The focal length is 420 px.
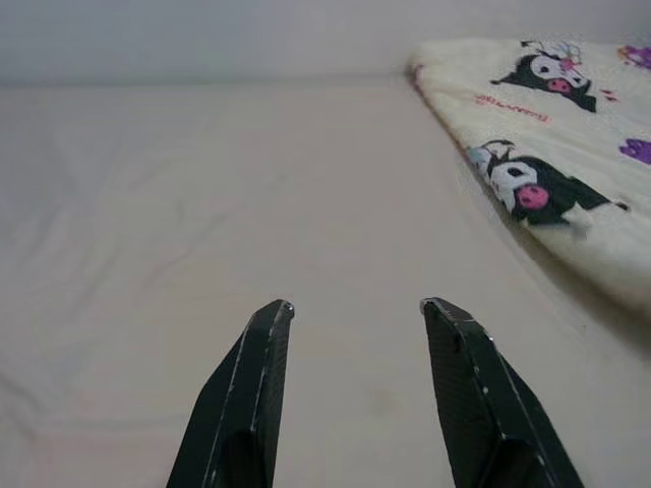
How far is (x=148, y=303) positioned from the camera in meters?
0.485

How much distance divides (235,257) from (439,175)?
368mm

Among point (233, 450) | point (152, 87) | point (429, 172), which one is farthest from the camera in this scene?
point (152, 87)

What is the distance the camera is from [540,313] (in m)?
0.509

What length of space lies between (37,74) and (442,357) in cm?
103.7

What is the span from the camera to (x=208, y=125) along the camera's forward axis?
2.548 feet

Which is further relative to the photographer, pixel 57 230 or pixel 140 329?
pixel 57 230

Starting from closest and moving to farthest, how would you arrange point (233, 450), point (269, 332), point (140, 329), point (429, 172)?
point (233, 450) → point (269, 332) → point (140, 329) → point (429, 172)

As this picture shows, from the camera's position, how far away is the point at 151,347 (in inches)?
17.59

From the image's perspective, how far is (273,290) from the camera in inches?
20.11

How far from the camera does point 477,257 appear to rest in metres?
0.568

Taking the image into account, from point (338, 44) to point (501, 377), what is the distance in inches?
36.67

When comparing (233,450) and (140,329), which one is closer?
(233,450)

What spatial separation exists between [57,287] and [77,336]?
0.081 m

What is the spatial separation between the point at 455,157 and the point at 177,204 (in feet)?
1.557

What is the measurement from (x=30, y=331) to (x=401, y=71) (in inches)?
33.83

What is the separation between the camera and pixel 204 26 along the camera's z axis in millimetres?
826

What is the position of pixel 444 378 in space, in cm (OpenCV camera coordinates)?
(2.6, 3.0, 9.3)

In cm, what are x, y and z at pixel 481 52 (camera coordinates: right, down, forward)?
(33.3, -42.0, 90.0)

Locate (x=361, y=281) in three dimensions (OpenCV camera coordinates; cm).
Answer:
(4.2, 4.5, 52.8)

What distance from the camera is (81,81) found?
2.808 ft

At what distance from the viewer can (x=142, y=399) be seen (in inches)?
16.10
